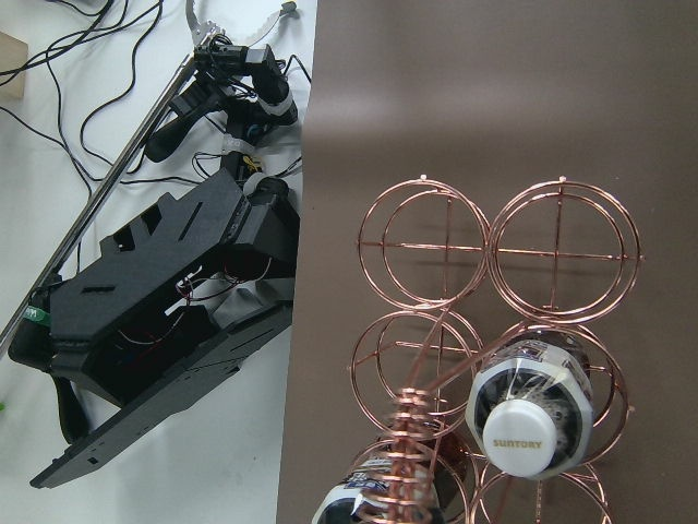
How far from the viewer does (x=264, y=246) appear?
507 millimetres

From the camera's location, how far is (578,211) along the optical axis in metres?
0.424

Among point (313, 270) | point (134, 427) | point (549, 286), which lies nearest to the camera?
point (549, 286)

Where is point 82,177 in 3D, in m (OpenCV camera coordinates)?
(-0.398, -0.131, 0.756)

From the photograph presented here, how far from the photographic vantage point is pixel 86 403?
72.4cm

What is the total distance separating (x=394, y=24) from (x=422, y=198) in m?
0.172

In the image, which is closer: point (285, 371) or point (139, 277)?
point (139, 277)

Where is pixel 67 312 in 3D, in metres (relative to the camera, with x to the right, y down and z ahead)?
(-0.296, 0.050, 0.532)

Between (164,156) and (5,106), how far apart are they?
0.343m

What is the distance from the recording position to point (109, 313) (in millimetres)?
501

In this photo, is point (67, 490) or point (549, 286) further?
point (67, 490)

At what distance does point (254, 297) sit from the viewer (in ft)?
2.087

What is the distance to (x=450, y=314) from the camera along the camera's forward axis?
45.3 centimetres

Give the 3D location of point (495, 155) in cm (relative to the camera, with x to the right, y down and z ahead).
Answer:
(13.0, -9.7, 45.0)

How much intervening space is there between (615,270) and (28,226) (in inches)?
31.59

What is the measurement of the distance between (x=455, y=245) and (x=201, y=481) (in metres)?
0.460

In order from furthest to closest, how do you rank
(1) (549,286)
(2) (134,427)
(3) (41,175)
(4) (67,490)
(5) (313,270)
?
(3) (41,175) > (4) (67,490) > (2) (134,427) > (5) (313,270) > (1) (549,286)

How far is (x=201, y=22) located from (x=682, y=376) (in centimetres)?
69.0

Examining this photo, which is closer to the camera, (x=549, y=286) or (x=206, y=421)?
(x=549, y=286)

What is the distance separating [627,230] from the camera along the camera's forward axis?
411 millimetres

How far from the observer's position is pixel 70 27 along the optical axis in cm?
78.1

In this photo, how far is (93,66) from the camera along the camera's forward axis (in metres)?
0.763

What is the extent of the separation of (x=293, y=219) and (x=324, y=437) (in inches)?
9.09
